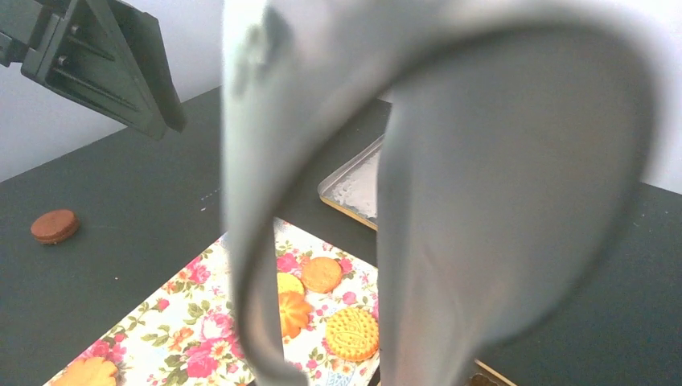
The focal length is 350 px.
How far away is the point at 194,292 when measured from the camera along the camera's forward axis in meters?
0.349

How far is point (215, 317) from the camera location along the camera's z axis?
0.327 meters

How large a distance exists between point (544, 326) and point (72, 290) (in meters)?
0.468

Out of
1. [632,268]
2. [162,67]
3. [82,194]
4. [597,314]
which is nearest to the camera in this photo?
[162,67]

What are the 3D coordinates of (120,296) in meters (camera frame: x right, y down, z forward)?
(-0.218, 0.103, 0.347)

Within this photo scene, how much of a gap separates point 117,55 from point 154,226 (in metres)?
0.250

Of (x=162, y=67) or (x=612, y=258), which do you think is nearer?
(x=162, y=67)

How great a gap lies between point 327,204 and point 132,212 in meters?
0.248

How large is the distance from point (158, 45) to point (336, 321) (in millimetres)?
275

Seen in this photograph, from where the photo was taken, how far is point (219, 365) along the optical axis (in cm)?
29.4

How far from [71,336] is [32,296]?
7.6 centimetres

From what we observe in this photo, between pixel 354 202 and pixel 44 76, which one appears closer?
pixel 44 76

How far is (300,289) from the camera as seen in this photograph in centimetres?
34.1

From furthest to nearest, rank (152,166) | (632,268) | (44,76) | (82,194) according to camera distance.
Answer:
(152,166) > (82,194) > (632,268) > (44,76)

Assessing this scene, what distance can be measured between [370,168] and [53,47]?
0.372 m

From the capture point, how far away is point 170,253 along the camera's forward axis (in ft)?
1.276

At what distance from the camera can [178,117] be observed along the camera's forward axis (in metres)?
0.289

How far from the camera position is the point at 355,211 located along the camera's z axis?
1.432ft

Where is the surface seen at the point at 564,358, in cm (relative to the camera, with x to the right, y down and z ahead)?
(19.9, 14.4, 30.1)

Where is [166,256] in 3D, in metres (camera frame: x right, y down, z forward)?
(-0.191, 0.070, 0.386)

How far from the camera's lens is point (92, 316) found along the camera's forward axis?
1.087ft

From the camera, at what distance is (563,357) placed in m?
0.302

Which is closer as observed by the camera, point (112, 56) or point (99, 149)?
point (112, 56)
